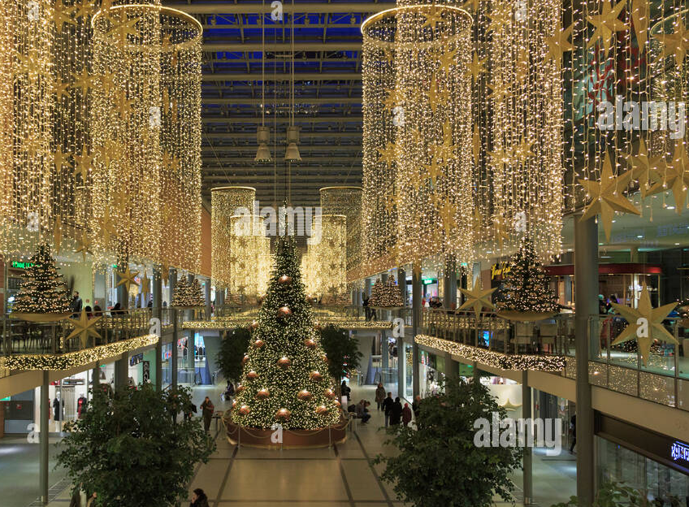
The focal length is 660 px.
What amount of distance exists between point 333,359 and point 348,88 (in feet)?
31.9

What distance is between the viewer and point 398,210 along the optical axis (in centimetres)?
1578

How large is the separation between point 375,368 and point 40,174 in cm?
2944

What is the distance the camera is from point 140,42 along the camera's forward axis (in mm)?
12175

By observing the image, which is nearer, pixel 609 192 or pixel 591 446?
pixel 609 192

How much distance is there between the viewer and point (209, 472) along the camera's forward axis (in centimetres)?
1490

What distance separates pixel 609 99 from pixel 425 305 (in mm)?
20983

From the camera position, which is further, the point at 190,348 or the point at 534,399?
the point at 190,348

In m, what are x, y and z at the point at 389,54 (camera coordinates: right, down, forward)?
(0.98, -4.46, 14.98)

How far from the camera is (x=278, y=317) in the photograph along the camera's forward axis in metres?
18.3

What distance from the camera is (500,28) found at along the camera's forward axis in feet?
32.6

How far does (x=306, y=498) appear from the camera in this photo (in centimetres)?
1291

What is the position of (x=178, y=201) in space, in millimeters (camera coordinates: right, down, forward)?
(-5054, -1568, 19636)

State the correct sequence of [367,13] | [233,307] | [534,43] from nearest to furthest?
[534,43] → [367,13] → [233,307]

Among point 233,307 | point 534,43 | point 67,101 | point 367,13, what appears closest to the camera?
point 534,43

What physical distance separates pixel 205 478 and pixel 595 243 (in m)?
9.34

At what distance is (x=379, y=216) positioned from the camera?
69.7 ft

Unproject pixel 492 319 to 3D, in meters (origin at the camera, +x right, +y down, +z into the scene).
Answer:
(2.94, 1.33, 13.60)

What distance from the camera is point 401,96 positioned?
13509mm

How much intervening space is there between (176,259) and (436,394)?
48.3 ft

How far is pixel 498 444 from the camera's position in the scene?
845 cm

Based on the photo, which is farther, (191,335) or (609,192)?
(191,335)

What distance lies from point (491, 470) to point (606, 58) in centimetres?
584
